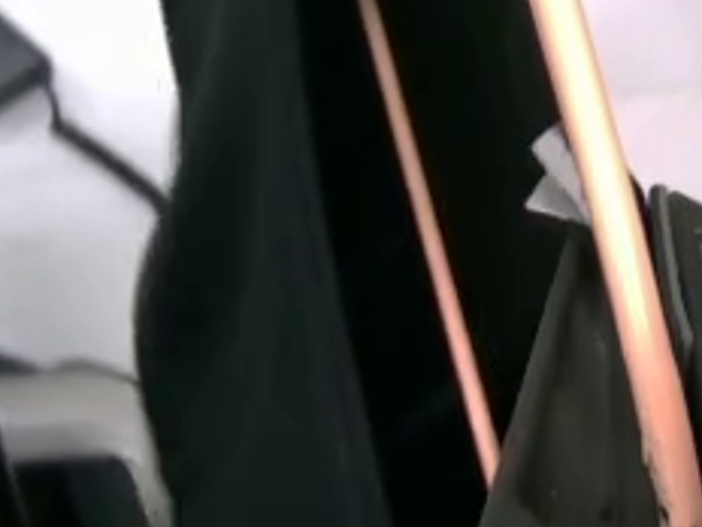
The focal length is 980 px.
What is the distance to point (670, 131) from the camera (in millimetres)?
1464

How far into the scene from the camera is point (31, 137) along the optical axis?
127.1cm

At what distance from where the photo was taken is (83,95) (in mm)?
1307

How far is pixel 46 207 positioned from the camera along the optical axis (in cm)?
124.1
